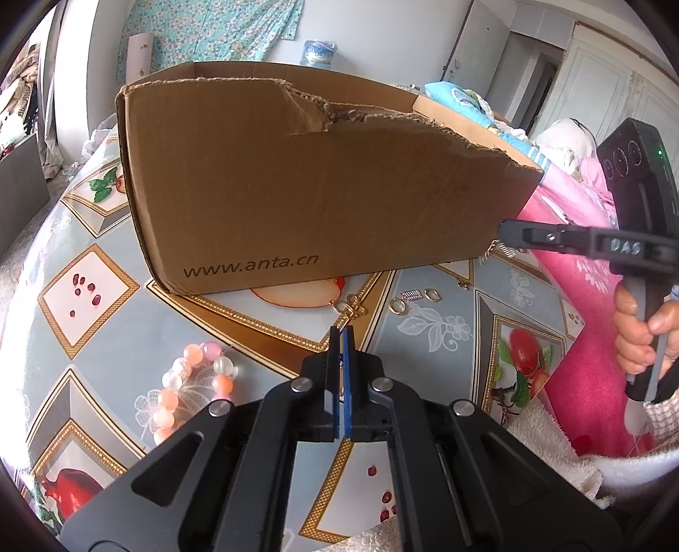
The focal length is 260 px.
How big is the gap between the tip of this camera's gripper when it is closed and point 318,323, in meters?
0.022

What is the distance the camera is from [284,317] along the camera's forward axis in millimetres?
145

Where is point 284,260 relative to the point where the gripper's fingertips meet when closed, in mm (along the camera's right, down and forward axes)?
(-31, -40, 13)

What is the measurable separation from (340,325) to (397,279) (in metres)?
0.065

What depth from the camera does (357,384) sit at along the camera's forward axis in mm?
83

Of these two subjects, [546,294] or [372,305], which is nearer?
[372,305]

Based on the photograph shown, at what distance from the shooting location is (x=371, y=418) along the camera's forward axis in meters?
0.071

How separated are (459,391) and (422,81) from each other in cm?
281.2

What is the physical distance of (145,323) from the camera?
0.371 ft

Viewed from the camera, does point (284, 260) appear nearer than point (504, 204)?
Yes

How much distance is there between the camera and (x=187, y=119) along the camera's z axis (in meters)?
0.068

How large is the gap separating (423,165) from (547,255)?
347 mm

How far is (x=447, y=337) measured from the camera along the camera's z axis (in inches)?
6.46

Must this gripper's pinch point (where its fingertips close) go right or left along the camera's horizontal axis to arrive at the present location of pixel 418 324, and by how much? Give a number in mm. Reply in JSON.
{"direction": "right", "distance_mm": 52}

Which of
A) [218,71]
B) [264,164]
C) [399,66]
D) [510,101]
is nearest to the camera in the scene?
[264,164]

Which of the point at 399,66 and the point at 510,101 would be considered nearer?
the point at 399,66

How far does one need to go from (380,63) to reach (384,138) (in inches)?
97.47

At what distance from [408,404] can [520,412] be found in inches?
5.39

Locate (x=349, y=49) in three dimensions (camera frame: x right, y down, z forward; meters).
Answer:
(0.071, -1.856, 1.599)

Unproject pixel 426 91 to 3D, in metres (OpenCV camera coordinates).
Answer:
(0.328, -0.686, 0.787)

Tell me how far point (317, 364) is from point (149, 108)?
0.370 feet

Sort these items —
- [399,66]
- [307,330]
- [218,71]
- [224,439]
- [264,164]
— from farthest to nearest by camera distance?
[399,66]
[218,71]
[307,330]
[264,164]
[224,439]

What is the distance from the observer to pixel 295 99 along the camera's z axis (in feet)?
0.254

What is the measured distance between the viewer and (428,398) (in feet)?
0.424

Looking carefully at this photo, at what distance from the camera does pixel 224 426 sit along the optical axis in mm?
58

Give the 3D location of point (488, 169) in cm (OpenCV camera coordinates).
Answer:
(9.8, -6.7, 14.3)

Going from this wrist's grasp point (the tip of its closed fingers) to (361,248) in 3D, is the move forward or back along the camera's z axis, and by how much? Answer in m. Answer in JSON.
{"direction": "forward", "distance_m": 0.029}
